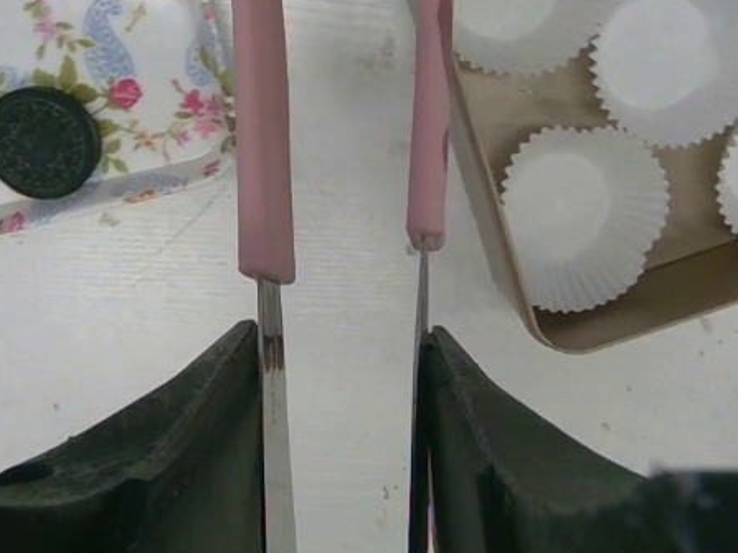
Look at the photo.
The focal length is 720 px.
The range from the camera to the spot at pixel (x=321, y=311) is 13.3 in.
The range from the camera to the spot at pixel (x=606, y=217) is 12.9 in.
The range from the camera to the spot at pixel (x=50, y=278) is 12.8 in.
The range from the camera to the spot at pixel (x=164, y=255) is 12.8 in.
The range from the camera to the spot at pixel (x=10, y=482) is 2.8 in.
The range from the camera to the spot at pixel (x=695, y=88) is 12.1 in.
